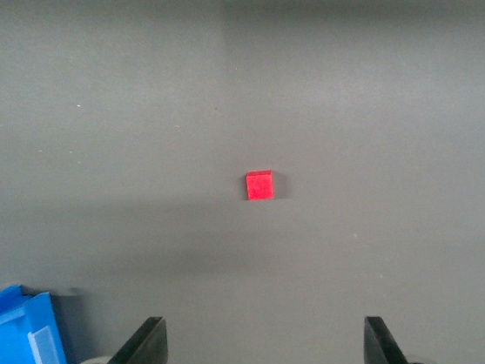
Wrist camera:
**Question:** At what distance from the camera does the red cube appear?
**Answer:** About 19.0 inches

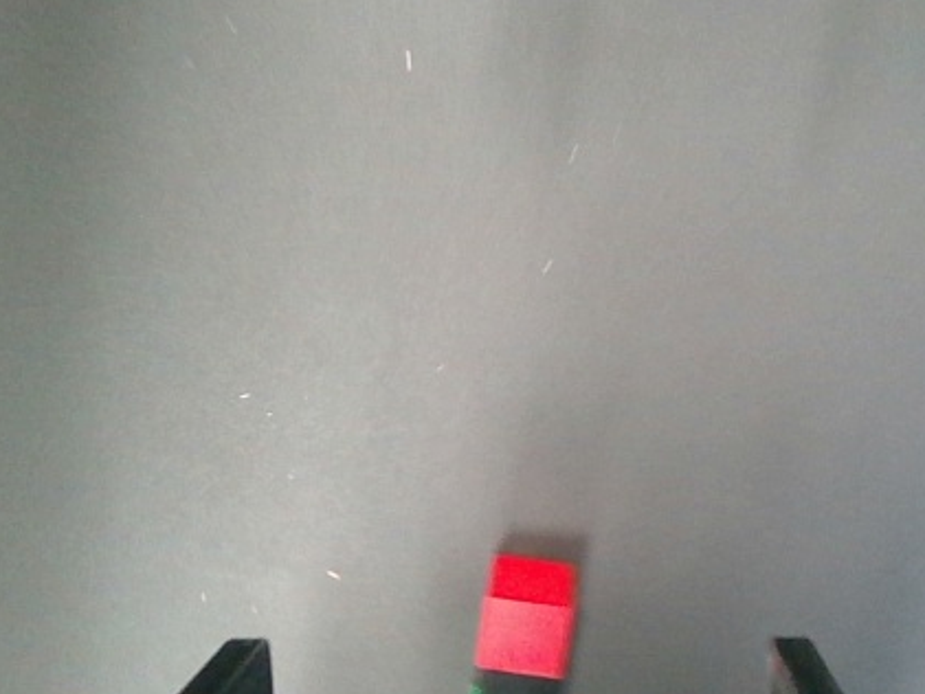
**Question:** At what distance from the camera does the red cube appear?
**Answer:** About 13.3 inches

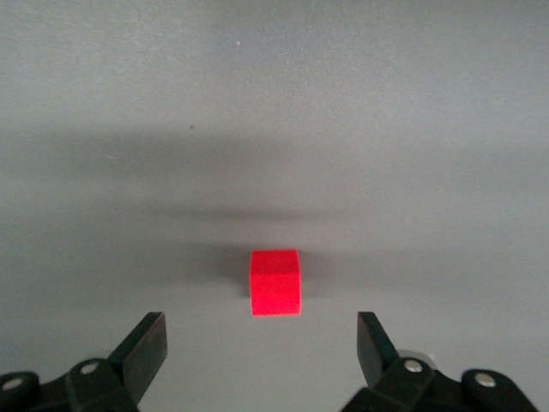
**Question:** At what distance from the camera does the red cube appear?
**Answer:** About 8.9 inches

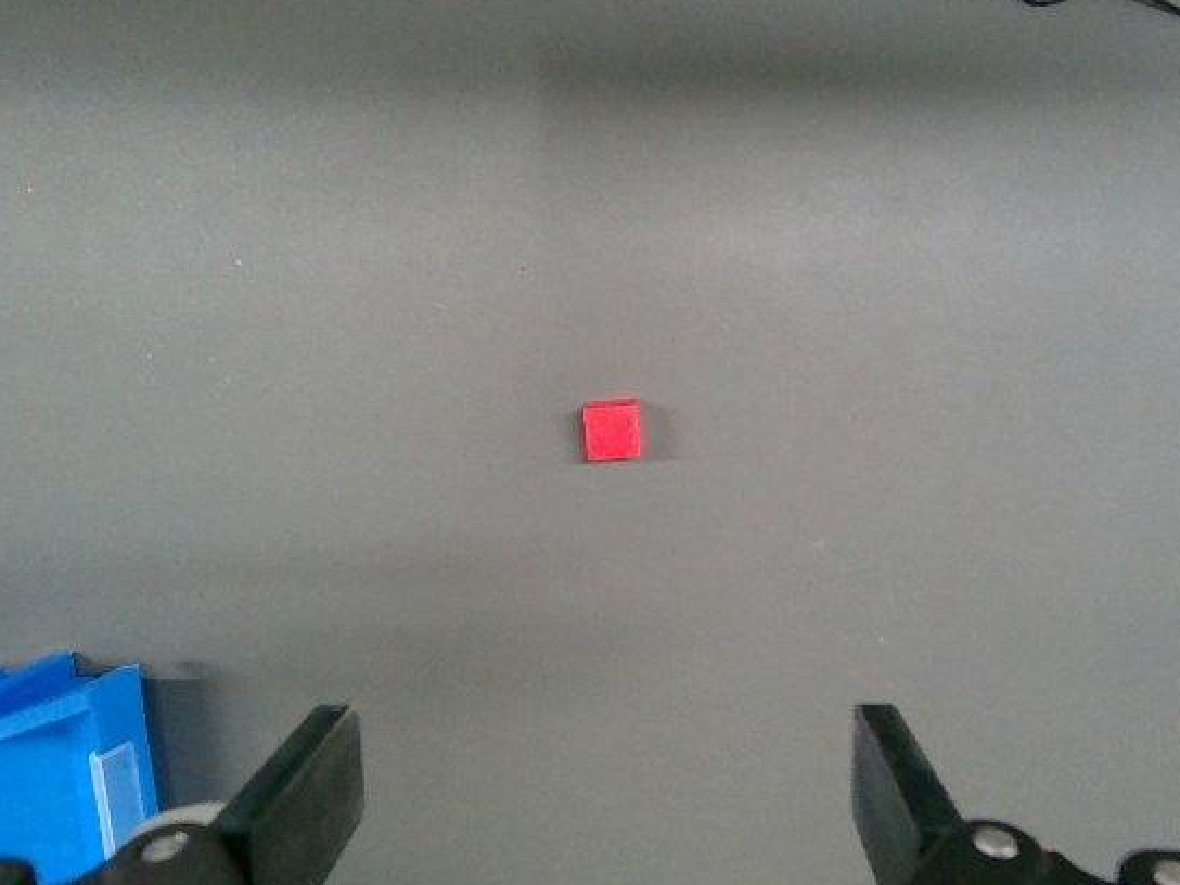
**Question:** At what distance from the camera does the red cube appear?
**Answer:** About 22.5 inches

